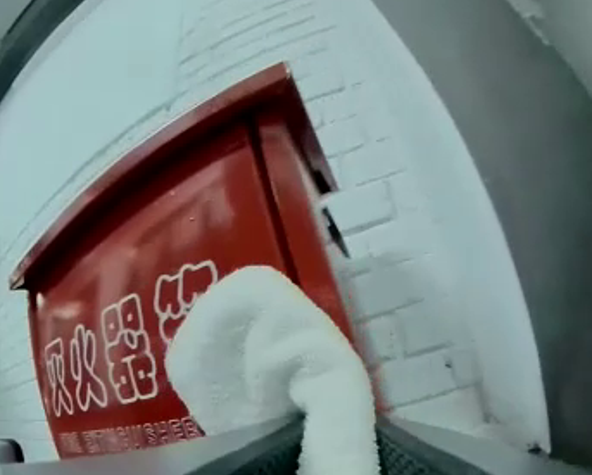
How far into the scene is the spot at (188, 170), counting from the camera (centimetres)?
=> 16.3 cm
Find the distance between the spot at (309, 63) and the camera. [centimetres]
=> 48.1 cm
what's the real distance the spot at (413, 88) to the spot at (309, 63)
[centimetres]
=> 20.7 cm
The spot at (413, 88) vs the spot at (302, 436): how much deeper into the scene is the first (centimetres)?
=> 31.3 cm
